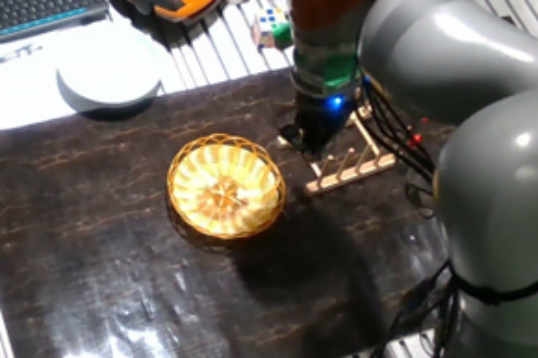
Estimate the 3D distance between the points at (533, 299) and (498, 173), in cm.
15.3
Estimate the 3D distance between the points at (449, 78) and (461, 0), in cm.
8.8
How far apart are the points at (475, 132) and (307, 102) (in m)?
0.47
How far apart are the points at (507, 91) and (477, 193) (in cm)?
15.1
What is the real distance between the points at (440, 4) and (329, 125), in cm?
41.7
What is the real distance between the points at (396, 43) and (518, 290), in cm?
28.2
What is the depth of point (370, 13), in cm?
91.7
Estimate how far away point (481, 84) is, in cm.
84.8
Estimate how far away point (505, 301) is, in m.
0.83
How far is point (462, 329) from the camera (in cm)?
91.5
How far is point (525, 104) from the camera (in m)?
0.77
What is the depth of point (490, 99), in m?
0.85
